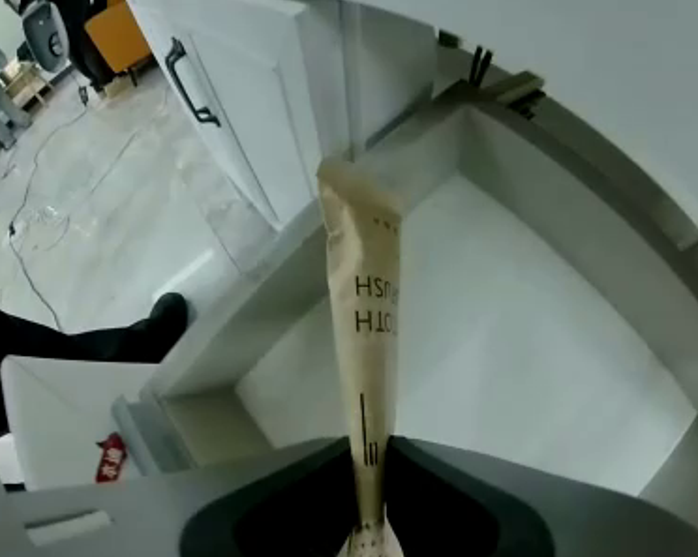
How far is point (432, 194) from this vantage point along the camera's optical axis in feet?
0.513

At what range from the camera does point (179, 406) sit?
0.128m

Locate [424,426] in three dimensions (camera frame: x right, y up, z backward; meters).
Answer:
(0.039, -0.078, -0.133)

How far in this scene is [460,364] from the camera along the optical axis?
136 mm

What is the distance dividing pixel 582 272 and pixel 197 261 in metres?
0.866

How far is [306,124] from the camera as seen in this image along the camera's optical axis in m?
0.131

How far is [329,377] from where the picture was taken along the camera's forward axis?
0.145 metres

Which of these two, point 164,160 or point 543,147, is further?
point 164,160

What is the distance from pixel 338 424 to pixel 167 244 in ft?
2.983

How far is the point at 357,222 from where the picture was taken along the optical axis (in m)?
0.104

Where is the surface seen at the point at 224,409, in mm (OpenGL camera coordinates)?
(-71, -72, -144)

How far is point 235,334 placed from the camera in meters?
0.128

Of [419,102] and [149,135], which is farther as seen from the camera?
[149,135]

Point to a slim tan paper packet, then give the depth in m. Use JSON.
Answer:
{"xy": [363, 308], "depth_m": 0.099}

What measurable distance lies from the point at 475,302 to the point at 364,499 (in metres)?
0.107

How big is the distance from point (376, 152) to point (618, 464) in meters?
0.212

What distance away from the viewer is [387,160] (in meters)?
0.119

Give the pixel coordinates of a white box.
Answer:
(59, 421)

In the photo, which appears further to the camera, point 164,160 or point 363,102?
point 164,160
